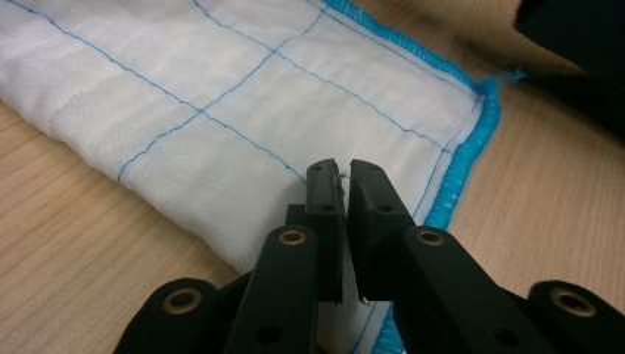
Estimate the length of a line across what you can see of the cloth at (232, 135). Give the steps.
Physical size ≈ 18.5 cm
Edges: (52, 135), (488, 135)
Apparent size = 488 − 52 = 436 px
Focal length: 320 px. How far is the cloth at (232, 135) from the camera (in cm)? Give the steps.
Distance from the camera = focal length × physical size / apparent size = 320 × 18.5 / 436 = 13.6 cm
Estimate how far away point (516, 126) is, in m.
0.165
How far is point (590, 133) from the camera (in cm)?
17.1
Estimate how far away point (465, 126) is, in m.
0.157
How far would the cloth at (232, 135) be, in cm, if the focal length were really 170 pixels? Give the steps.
Distance from the camera = focal length × physical size / apparent size = 170 × 18.5 / 436 = 7.2 cm
